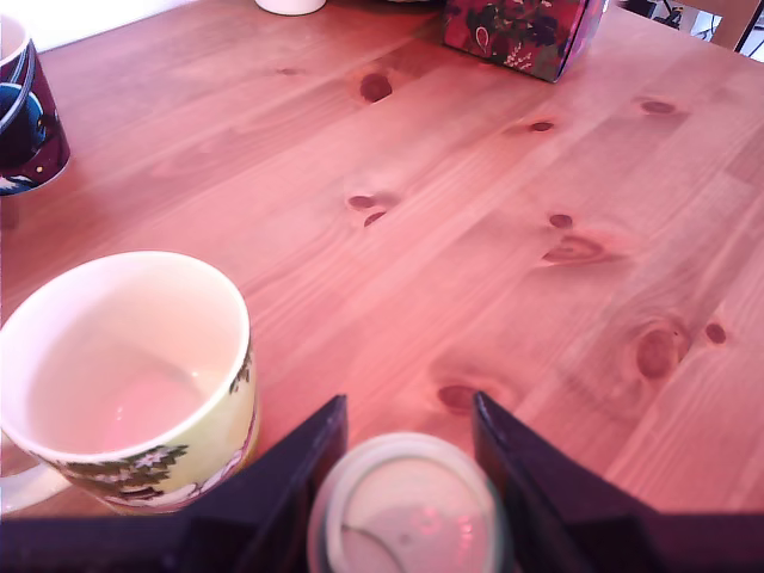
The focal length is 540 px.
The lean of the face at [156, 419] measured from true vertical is 82°.
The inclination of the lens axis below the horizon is 50°.
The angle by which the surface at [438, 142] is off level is 0°.
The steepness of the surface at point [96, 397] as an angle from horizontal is 87°.
